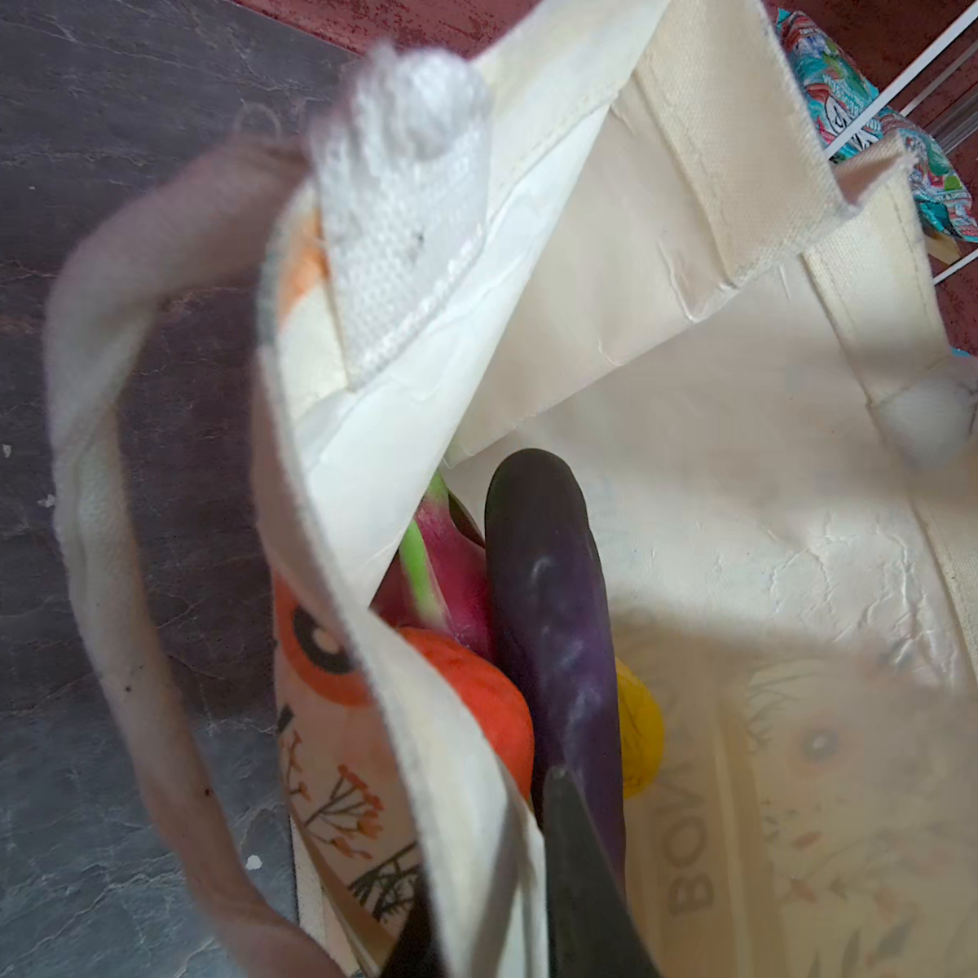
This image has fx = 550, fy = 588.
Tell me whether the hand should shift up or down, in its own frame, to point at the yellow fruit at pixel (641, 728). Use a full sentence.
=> To aim directly at the yellow fruit at pixel (641, 728), the end effector must shift, in its own frame, down.
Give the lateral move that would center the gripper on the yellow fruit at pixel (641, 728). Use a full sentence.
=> Taken left-right from the claw, the yellow fruit at pixel (641, 728) is located 5.8 centimetres right.
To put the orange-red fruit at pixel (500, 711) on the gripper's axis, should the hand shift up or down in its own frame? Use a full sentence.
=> In the end effector's frame, the vertical direction toward the orange-red fruit at pixel (500, 711) is down.
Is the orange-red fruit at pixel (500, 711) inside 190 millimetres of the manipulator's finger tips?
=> Yes.
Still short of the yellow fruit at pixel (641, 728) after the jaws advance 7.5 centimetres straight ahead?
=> Yes.
